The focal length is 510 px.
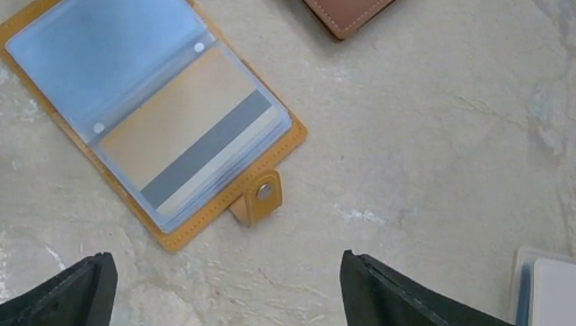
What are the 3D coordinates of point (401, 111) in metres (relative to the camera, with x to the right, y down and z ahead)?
(0.067, -0.031, 0.311)

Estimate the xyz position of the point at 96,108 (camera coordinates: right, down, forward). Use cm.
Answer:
(-10.4, -2.9, 26.6)

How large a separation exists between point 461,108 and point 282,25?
0.394ft

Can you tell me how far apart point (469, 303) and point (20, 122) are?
273 mm

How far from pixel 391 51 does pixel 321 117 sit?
0.202 ft

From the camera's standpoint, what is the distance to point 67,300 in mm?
101

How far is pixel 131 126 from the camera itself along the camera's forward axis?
0.267 meters

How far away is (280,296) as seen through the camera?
280 mm

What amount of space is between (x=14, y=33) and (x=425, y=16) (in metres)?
0.245

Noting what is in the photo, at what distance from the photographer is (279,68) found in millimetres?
300

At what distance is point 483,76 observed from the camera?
326mm

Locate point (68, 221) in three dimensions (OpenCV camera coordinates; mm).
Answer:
(-118, 32, 262)

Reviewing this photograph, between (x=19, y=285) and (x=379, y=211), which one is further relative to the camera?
(x=379, y=211)

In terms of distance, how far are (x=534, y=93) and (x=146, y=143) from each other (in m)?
0.241

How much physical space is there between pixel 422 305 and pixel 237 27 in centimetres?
23.3

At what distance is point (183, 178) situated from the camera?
0.267m

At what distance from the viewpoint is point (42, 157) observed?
26.4 centimetres

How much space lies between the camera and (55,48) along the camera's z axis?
26.5 centimetres

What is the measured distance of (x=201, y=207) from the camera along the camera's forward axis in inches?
10.73

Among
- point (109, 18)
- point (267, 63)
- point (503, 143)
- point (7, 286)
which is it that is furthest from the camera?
point (503, 143)

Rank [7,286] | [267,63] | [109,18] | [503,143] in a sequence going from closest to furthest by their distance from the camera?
[7,286] < [109,18] < [267,63] < [503,143]

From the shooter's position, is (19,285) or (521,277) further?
(521,277)

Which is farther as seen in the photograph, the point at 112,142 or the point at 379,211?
the point at 379,211
